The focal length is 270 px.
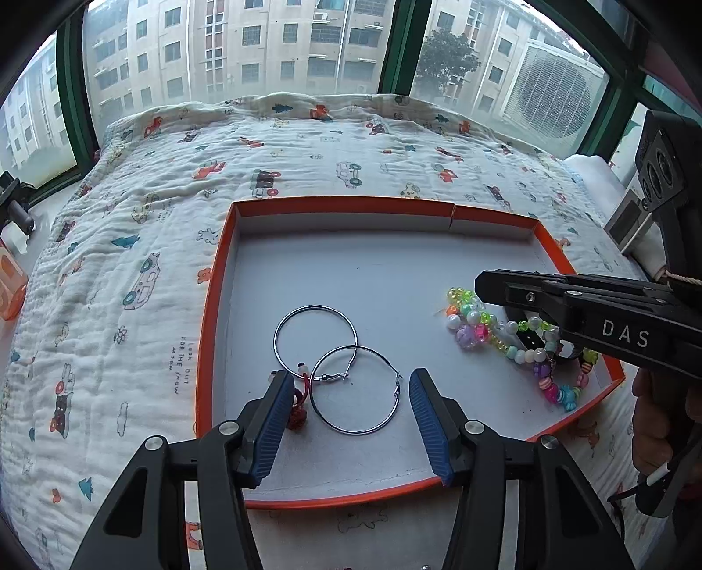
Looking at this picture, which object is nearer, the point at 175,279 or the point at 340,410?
the point at 340,410

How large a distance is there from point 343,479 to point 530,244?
0.287 meters

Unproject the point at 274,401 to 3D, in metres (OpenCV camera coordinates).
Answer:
(-0.028, 0.036, 0.093)

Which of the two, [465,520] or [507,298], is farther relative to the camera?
[507,298]

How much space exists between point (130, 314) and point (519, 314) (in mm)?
283

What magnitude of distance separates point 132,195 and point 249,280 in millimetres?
210

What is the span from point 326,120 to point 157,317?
1.213 ft

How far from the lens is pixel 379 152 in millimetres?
305

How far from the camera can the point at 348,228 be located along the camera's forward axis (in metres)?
0.212

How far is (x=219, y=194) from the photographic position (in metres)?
0.224

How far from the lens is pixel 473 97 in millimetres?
385

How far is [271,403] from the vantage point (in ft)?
0.297

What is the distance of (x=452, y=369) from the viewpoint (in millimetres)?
156

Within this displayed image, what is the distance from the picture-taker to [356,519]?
103 millimetres

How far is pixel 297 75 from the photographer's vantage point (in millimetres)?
323

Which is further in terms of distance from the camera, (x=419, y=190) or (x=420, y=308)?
(x=419, y=190)

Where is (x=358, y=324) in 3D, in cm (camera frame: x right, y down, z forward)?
(0.4, 1.2, 16.6)

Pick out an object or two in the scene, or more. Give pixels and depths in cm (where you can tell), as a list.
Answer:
- colourful bead bracelet (505, 337)
- orange-rimmed tray (342, 204): 19.7 cm
- red cord charm (298, 409)
